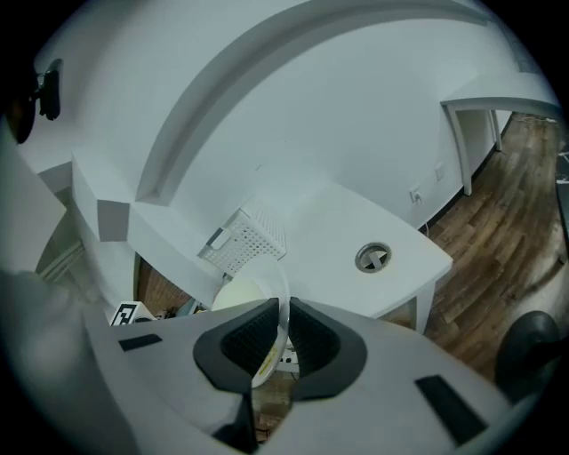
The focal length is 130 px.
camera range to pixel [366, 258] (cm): 22.9
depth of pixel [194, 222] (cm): 74.4
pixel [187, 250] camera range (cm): 65.9
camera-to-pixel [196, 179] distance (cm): 61.9
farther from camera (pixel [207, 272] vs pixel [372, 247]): pixel [207, 272]
